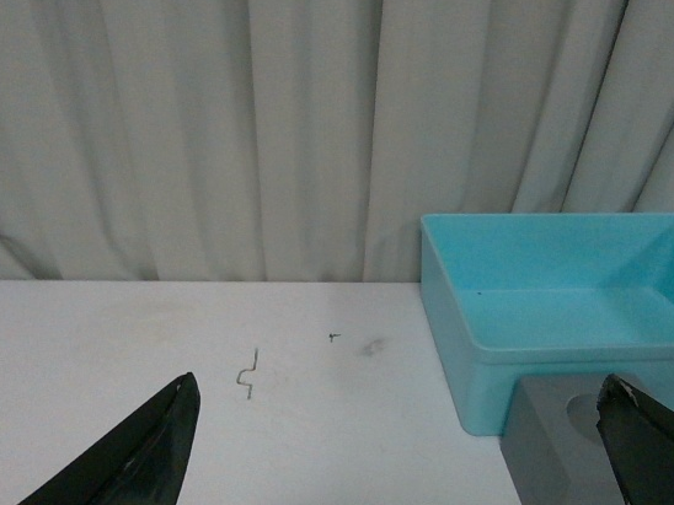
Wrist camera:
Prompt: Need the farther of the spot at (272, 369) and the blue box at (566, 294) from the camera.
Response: The blue box at (566, 294), by depth.

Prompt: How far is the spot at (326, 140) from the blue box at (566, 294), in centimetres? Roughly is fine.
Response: Close to 34 centimetres.

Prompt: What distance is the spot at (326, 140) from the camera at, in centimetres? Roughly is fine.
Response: 52 centimetres from the camera.

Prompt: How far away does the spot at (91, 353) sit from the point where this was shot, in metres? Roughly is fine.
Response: Looks like 0.51 metres.

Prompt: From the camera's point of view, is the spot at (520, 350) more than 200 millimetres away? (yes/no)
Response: yes

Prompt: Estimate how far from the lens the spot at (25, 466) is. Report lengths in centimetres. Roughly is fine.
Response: It's about 39 centimetres away.

